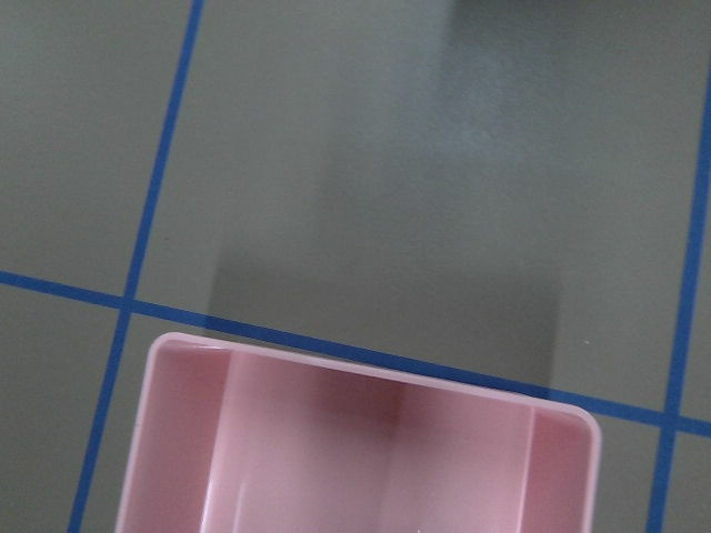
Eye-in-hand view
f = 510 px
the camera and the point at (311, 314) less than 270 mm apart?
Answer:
no
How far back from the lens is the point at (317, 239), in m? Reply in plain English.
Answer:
From where the picture was taken, the point at (317, 239) is about 0.394 m away.
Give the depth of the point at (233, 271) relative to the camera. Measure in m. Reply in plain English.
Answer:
Looking through the camera, the point at (233, 271) is about 0.400 m away.
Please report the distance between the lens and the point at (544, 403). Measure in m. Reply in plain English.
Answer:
The z-distance from the camera to the point at (544, 403) is 0.267 m.
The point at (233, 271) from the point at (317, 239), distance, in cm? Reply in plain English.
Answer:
The segment joining the point at (233, 271) and the point at (317, 239) has a length of 7.0 cm.
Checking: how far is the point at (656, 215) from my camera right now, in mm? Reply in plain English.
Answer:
The distance between the lens and the point at (656, 215) is 364 mm.
